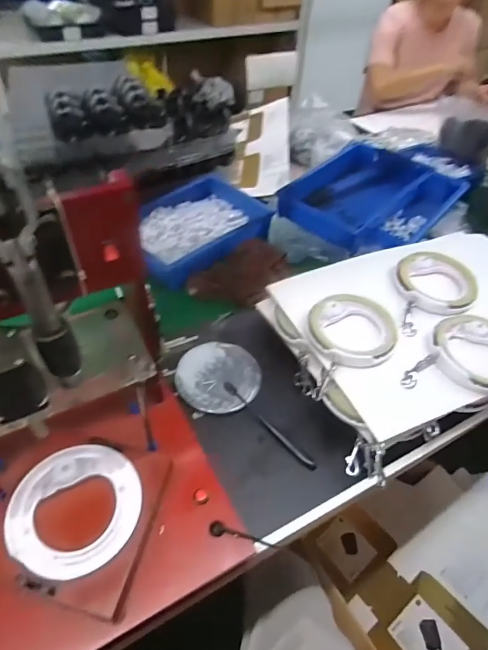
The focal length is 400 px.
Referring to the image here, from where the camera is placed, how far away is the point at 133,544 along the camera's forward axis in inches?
15.67

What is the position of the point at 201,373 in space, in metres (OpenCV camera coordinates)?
(-0.068, 0.078, 0.636)

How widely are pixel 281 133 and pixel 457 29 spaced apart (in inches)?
33.12

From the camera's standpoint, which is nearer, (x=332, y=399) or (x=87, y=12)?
(x=332, y=399)

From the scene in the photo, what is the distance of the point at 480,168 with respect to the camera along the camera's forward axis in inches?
44.80

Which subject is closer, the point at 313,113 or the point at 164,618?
the point at 164,618

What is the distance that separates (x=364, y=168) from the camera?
968mm

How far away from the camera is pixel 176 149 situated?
0.961 metres

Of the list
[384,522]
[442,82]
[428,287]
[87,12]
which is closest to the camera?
[428,287]

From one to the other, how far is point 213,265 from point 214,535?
1.557 ft

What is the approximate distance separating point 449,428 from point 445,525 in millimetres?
505

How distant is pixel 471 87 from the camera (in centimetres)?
154.0

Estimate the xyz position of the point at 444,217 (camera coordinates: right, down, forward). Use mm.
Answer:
(459, -247, 947)

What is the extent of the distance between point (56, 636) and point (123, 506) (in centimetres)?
12.1

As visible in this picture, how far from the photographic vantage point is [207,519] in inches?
17.88

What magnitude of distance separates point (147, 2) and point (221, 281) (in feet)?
7.057

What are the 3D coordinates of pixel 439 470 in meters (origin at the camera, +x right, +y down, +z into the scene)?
(0.490, 0.366, 1.017)

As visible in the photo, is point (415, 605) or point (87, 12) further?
point (87, 12)

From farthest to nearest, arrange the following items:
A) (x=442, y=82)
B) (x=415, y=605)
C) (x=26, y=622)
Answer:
1. (x=442, y=82)
2. (x=415, y=605)
3. (x=26, y=622)

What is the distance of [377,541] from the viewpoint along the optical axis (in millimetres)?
993

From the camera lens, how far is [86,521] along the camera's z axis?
0.409 meters

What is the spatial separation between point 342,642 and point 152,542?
14.68 inches

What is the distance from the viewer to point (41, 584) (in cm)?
37.2
